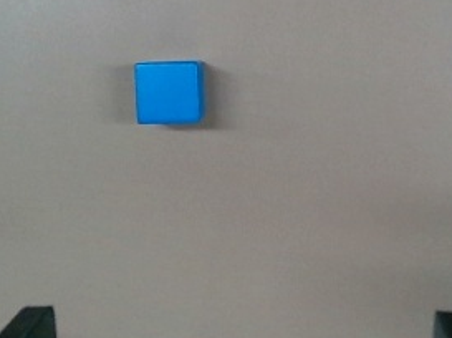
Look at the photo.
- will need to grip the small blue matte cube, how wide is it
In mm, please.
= 52
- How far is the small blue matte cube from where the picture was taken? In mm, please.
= 508
